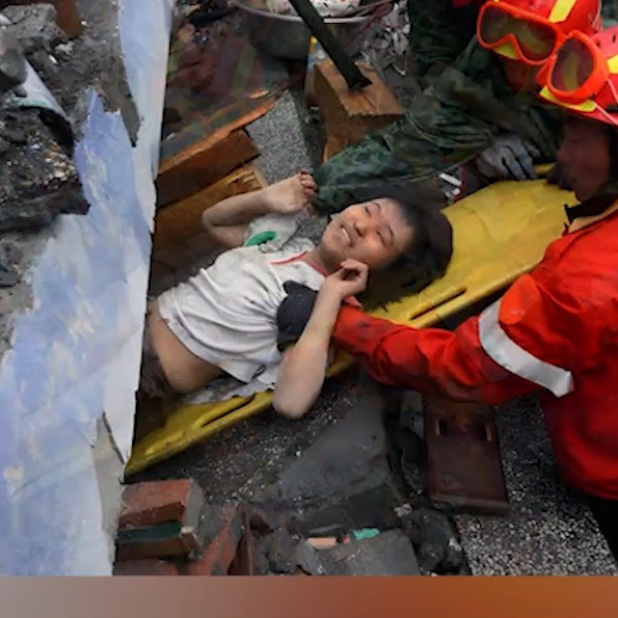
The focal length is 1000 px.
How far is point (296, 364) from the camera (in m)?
1.871
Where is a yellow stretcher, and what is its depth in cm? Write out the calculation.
Location: (468, 280)
Opposite edges: (126, 472), (568, 196)
Size in pixels = √((568 - 126)² + (472 - 196)²) = 521 px
Real size ≈ 105.6 cm
Depth = focal length × real size / size in pixels = 1000 × 105.6 / 521 = 202.7 cm
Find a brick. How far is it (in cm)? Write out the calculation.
Location: (160, 502)
Opposite edges: (122, 509), (203, 496)
Size in pixels = √((203 - 122)² + (509 - 496)²) = 82 px
Real size ≈ 14.0 cm
Depth = focal length × real size / size in pixels = 1000 × 14.0 / 82 = 170.7 cm
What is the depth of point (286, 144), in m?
2.218
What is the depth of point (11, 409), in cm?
150.2
